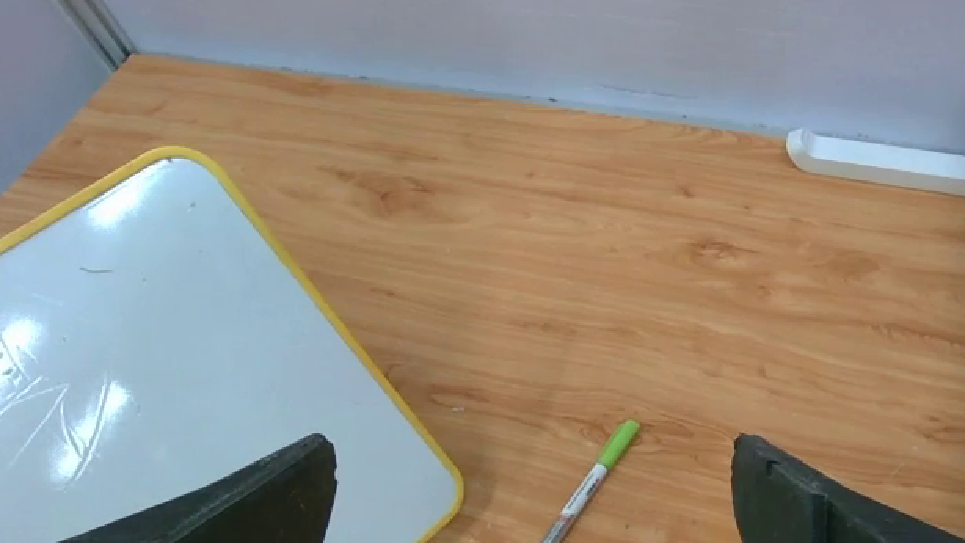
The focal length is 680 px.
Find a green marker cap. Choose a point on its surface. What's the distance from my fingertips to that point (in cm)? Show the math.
Where the fingertips would meet: pixel (531, 452), depth ≈ 14.9 cm
Green marker cap: pixel (626, 430), depth ≈ 49.4 cm
Forward = object depth - fingertip depth = 49.4 - 14.9 = 34.5 cm
Right of the fingertips ≈ 5.6 cm
Down from the fingertips ≈ 3.0 cm
Total distance = √(forward² + right² + down²) = √(34.5² + 5.6² + 3.0²) = 35.1 cm
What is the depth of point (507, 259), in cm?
60.0
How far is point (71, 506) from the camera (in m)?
0.343
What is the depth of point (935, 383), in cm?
50.0
